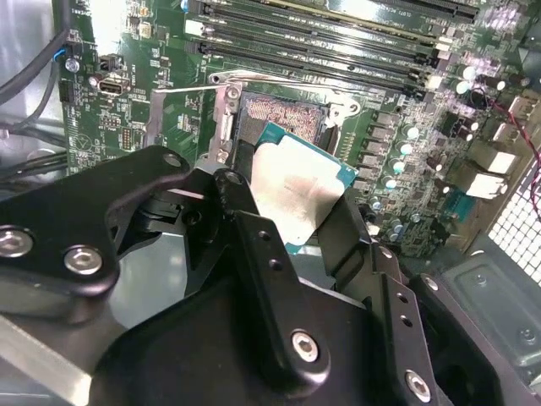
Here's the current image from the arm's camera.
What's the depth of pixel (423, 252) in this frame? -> About 30.2 centimetres.
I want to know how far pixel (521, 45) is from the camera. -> About 21.7 centimetres.
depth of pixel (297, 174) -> About 14.2 centimetres.
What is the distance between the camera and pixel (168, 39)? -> About 20.3 centimetres.
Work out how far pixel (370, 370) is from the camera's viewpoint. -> About 7.4 centimetres.
